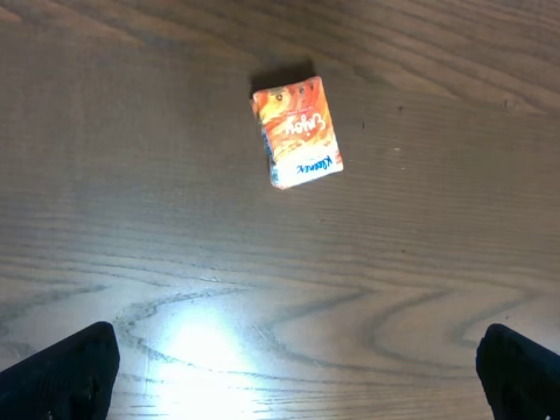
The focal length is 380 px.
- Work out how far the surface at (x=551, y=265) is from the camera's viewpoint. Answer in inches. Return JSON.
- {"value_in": 15.0}
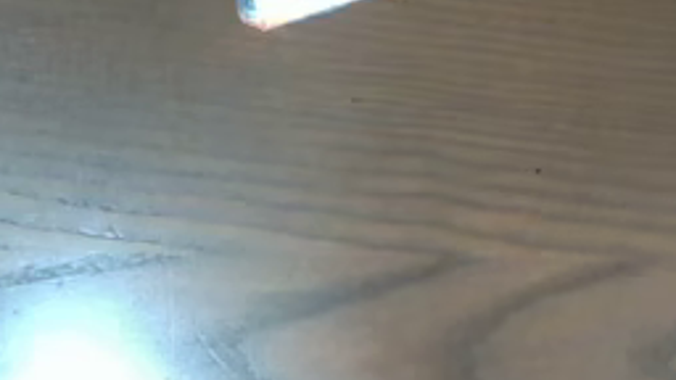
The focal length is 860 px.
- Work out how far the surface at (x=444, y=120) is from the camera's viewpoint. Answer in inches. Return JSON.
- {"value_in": 13.2}
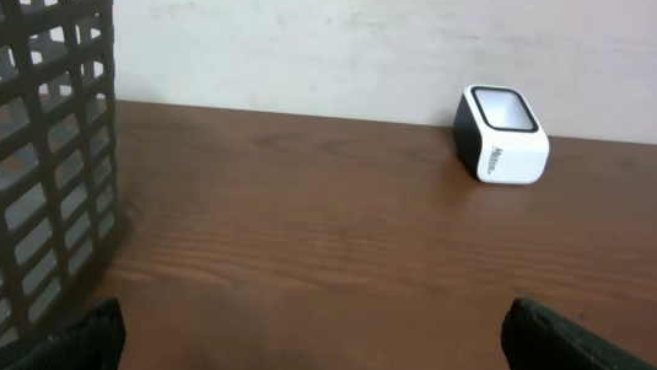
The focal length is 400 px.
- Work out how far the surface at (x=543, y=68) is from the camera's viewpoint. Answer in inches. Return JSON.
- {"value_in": 23.8}
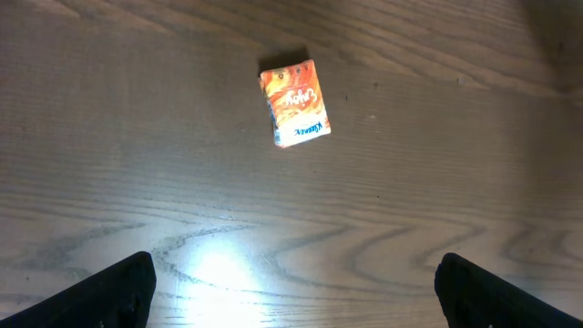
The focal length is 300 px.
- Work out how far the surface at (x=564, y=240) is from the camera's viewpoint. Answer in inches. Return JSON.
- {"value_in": 17.1}
